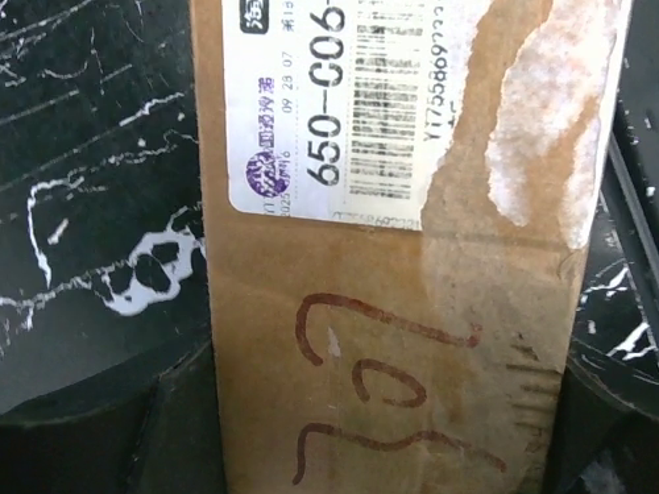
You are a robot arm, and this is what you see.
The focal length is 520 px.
finger-to-box near (x=390, y=195) gap: 0.067m
